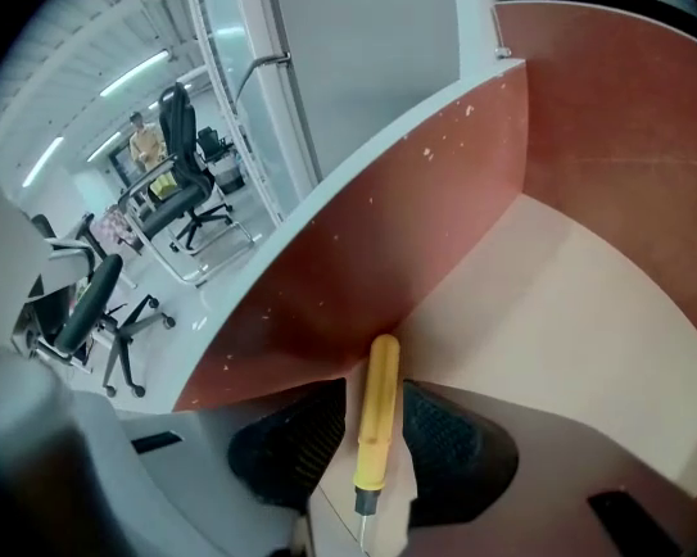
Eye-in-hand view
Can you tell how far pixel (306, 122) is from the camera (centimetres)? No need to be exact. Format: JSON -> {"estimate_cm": 29}
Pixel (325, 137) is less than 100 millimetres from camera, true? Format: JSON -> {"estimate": false}
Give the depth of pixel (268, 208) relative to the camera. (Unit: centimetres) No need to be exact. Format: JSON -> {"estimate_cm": 89}
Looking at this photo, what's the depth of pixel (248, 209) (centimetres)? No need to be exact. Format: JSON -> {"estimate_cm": 164}
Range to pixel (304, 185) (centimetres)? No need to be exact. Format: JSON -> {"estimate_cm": 36}
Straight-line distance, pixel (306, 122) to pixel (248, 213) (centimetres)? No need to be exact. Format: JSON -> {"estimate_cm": 155}
